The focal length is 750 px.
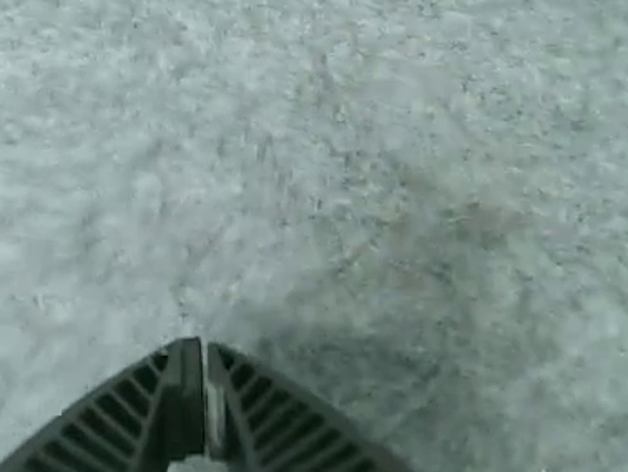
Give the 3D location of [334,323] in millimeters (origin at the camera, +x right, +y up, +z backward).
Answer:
(5, -21, -185)

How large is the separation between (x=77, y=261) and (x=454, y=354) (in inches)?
3.77

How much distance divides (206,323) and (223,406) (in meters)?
0.064

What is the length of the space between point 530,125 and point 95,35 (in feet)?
0.420

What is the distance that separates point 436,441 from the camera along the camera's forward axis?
0.175 meters

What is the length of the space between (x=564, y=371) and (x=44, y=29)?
17.0cm

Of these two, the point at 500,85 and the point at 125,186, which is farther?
the point at 500,85

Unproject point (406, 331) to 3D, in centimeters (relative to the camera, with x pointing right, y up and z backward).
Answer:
(2.2, -2.3, -18.6)

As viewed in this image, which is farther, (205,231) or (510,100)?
(510,100)

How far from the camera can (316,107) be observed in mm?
213

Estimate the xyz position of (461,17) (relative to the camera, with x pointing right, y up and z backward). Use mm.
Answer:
(44, 66, -232)

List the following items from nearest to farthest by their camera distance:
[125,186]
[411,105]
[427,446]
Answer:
1. [427,446]
2. [125,186]
3. [411,105]

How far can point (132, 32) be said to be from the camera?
21.9cm

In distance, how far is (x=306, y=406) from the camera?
0.111 meters

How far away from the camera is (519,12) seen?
0.235m

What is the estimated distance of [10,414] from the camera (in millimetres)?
167

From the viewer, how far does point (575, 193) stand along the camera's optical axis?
0.683 ft

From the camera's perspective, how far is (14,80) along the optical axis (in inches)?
8.16

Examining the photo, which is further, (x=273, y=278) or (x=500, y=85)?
(x=500, y=85)

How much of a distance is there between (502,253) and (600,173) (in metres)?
0.039

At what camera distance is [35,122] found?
0.662ft

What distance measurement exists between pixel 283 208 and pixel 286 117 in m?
0.029

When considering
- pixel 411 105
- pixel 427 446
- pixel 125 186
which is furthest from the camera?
pixel 411 105
